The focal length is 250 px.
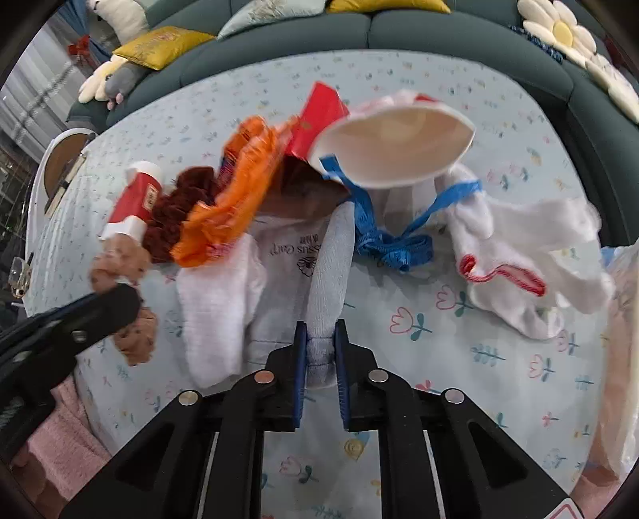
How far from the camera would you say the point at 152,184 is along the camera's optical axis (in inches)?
7.26

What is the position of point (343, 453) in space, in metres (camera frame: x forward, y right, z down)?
(0.108, 0.012, 0.101)

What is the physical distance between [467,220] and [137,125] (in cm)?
56.8

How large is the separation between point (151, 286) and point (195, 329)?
8.2 centimetres

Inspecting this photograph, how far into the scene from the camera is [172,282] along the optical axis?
0.169 metres

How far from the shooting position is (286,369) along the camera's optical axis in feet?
0.273

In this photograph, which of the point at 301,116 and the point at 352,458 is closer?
the point at 352,458

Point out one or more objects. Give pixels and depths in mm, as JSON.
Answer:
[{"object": "grey cloth pouch", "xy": [332, 272], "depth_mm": 123}]

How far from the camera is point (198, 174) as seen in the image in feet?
0.548

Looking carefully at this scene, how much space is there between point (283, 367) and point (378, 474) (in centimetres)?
9.0

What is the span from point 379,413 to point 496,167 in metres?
0.194

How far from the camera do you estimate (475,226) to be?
91mm

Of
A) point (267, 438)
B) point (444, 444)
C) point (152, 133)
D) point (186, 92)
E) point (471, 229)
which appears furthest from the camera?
point (186, 92)

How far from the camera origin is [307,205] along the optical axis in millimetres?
168

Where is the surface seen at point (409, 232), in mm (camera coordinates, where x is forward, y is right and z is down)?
(129, 48, -20)

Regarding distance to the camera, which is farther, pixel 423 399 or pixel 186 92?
pixel 186 92

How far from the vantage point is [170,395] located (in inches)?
5.39

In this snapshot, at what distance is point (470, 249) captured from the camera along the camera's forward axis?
0.309ft
